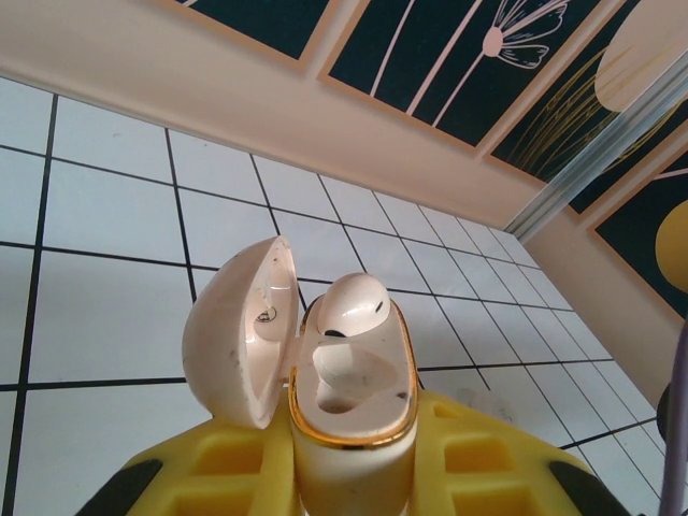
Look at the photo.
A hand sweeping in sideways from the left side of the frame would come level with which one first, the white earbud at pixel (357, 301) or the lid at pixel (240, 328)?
The lid.
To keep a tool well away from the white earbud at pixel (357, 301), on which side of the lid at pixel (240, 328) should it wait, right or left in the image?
Left.
